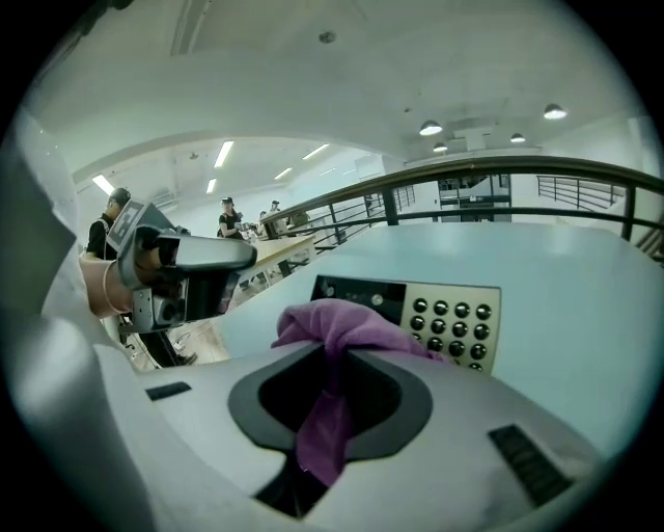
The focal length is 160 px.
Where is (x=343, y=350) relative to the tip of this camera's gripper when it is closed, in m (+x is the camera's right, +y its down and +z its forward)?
(0.015, 0.005, -0.010)

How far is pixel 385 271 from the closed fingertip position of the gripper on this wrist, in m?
0.307

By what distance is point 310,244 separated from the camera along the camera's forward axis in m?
1.165

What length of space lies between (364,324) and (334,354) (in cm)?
2.9

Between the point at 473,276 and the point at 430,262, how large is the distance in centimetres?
11.5

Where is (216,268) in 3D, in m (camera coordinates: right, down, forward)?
(-0.116, 0.005, 0.135)

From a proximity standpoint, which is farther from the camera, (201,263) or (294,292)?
(294,292)

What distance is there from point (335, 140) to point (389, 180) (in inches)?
112.45

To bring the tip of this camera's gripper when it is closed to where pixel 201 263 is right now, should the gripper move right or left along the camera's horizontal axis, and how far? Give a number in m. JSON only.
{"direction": "left", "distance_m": 0.122}

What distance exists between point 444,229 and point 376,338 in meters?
0.626

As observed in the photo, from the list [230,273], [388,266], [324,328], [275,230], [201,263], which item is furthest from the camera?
[275,230]

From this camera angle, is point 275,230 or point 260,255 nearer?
point 260,255

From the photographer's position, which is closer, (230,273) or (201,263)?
(201,263)

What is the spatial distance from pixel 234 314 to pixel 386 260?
434mm

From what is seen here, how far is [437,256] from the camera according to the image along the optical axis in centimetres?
37.1

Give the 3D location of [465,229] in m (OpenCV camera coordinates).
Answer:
(0.494, -0.128, 0.475)

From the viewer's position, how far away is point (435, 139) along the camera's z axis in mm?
3981

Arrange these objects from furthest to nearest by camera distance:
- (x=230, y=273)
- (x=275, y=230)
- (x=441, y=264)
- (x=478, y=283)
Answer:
(x=275, y=230) → (x=441, y=264) → (x=478, y=283) → (x=230, y=273)

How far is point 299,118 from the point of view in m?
1.958

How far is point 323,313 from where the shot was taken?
0.353 ft

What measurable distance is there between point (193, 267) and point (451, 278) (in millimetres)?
405

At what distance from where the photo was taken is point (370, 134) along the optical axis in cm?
326.9

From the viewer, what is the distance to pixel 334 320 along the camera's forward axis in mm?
102

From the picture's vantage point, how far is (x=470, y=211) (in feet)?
1.891

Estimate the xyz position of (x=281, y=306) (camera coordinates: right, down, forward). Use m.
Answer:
(-0.118, 0.099, 0.348)

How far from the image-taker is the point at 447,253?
1.208ft
